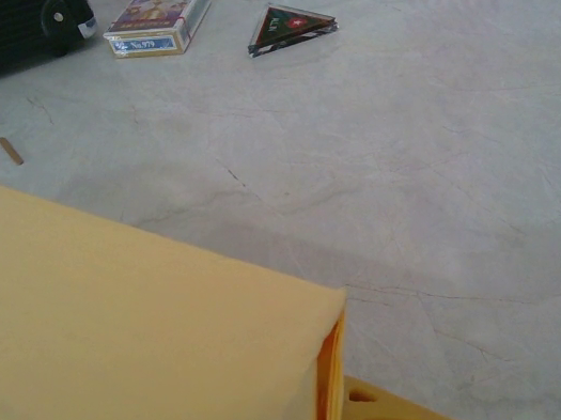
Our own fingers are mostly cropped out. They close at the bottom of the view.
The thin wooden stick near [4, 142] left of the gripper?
Yep.
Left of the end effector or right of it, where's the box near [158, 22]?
Left.
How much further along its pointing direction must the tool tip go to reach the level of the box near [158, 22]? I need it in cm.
About 28.9 centimeters.
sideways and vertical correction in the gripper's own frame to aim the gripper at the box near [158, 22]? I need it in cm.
Left by 11.4 centimeters; up by 8.3 centimeters.
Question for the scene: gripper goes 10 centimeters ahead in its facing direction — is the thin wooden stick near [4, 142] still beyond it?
Yep.
